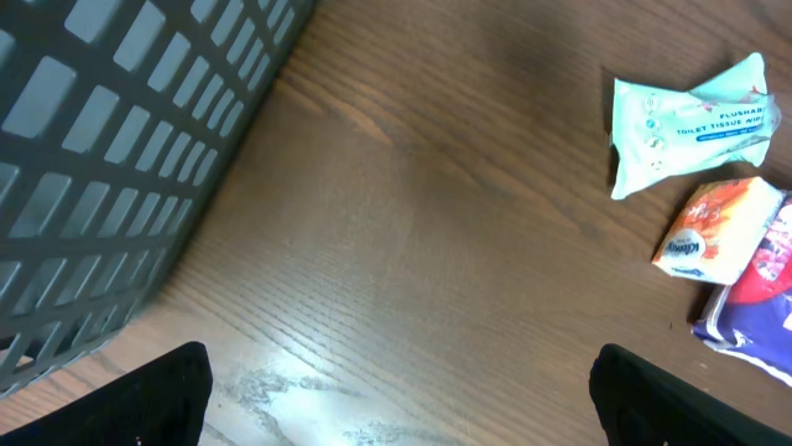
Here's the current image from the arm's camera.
Q: How far ahead of the fingertips, in the direction they point, is the pale green packet seen at (x=683, y=131)? A rough figure will do. Reply in plain English.
A: Moving straight along its axis, the tool tip reaches the level of the pale green packet seen at (x=683, y=131) after 208mm.
Q: Figure out the three-component gripper-frame offset to the grey basket seen at (x=136, y=76). A rough figure will do. Reply in plain English.
A: To land the fingertips on the grey basket seen at (x=136, y=76), translate the gripper 106mm left, 55mm up and 101mm forward.
Q: Where does the orange-and-white packet seen at (x=722, y=223) sit laterally compared with the fingertips? A rough figure will do. Reply in plain English.
A: The lateral shift required before the jaws line up with the orange-and-white packet seen at (x=722, y=223) is 218mm right.
Q: tcp to the orange-and-white packet seen at (x=722, y=223) along the approach axis, how far
A rough figure will do. Reply in plain English.
A: The orange-and-white packet seen at (x=722, y=223) lies ahead of the gripper tips, along the gripper axis, by 171mm.
Q: Should the jaws be shifted right to match up with the pale green packet seen at (x=683, y=131)? True or false?
A: True
